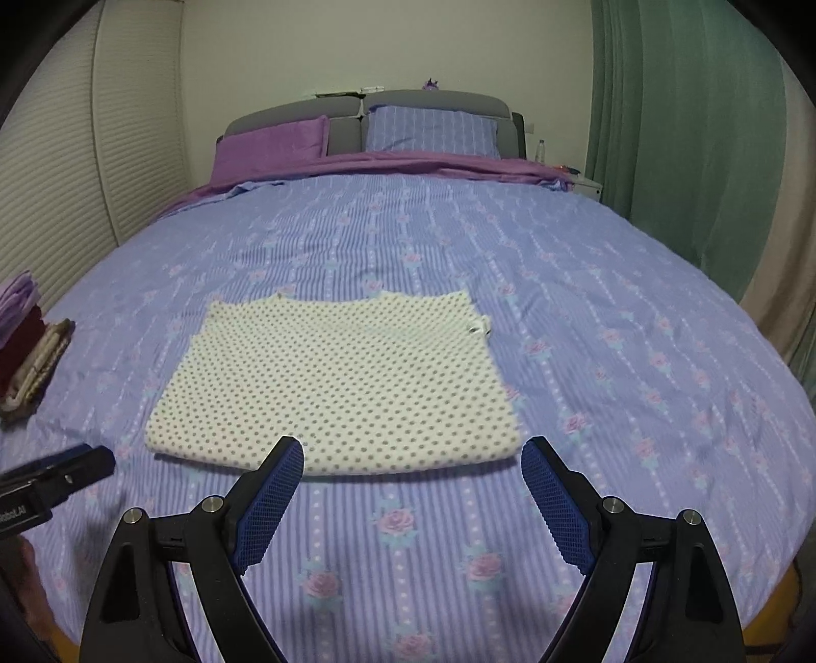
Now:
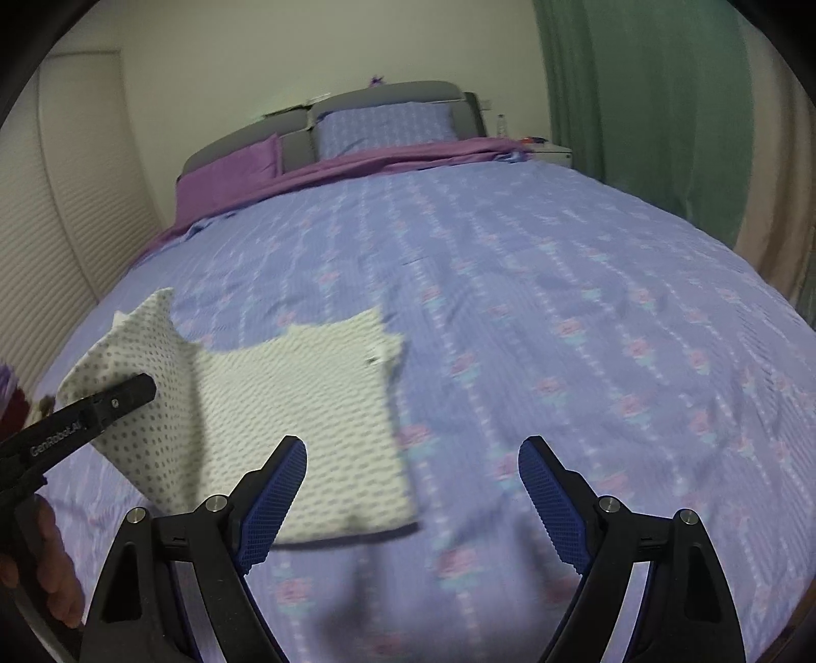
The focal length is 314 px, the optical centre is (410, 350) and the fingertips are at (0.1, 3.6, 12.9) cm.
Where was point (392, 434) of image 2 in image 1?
[501, 385]
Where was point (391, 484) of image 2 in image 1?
[505, 420]
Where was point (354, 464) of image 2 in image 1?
[473, 404]
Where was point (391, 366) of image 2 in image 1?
[487, 337]
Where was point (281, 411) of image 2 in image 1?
[387, 358]
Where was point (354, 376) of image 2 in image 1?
[459, 339]
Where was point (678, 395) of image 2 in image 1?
[686, 397]
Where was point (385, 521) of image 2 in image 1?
[499, 450]
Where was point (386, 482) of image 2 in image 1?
[500, 418]
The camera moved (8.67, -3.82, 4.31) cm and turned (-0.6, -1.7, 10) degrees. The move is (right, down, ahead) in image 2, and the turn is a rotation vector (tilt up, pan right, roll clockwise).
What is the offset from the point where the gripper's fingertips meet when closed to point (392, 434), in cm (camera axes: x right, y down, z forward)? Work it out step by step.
Same point in image 1: (501, 385)
Lens distortion: small
With the camera's turn undone = (501, 385) rotated by (0.6, 1.7, -10) degrees = (516, 365)
Shift in x = 516 - 392 = 124 px
Pixels from centre = 516 - 410 = 106 px
Depth = (focal length · move right - pixels from centre · move ahead) / shift = (314 · 8.67 - 106 · 4.31) / 124 = (2722.38 - 456.86) / 124 = 2265.52 / 124 = 18.3 cm
Right of the camera = (x - centre x) · depth / focal length = (392 - 410) · 18.3 / 314 = -1.0 cm
Down from the camera = (y - centre y) · depth / focal length = (434 - 350) · 18.3 / 314 = 4.9 cm
From the fingertips = (right, down, depth) - fingertips = (-1.0, 4.9, 18.3) - (0.1, 3.6, 12.9) = (-1.1, 1.3, 5.4) cm
Between the fingers? no
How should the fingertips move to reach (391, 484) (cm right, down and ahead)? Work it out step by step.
Same point in image 1: (505, 420)
Lens distortion: small
With the camera's turn undone = (505, 420) rotated by (0.6, 1.7, -10) degrees = (526, 399)
Shift in x = 526 - 391 = 135 px
Pixels from centre = 526 - 410 = 116 px
Depth = (focal length · move right - pixels from centre · move ahead) / shift = (314 · 8.67 - 116 · 4.31) / 135 = (2722.38 - 499.96) / 135 = 2222.42 / 135 = 16.5 cm
Right of the camera ≈ -1.1 cm
Down from the camera ≈ 7.5 cm
From the fingertips = (right, down, depth) - fingertips = (-1.1, 7.5, 16.5) - (0.1, 3.6, 12.9) = (-1.2, 3.9, 3.6) cm
Between the fingers? no
